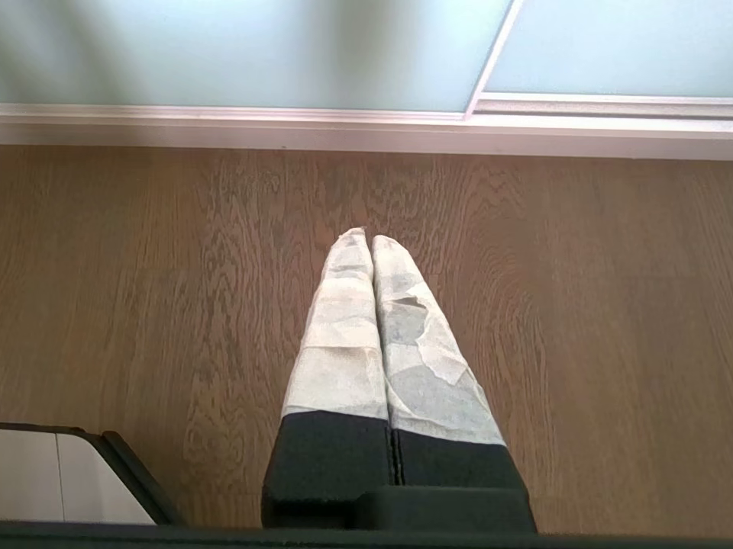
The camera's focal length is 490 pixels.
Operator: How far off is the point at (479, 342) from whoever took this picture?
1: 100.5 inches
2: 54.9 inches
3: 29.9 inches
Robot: 3
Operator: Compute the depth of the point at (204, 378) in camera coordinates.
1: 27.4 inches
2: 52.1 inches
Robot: 1
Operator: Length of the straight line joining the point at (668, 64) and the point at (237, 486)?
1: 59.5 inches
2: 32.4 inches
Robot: 2
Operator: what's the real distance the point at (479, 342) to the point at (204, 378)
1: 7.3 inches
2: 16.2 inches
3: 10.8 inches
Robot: 2
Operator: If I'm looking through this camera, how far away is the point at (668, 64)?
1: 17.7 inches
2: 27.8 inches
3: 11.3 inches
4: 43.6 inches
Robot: 2
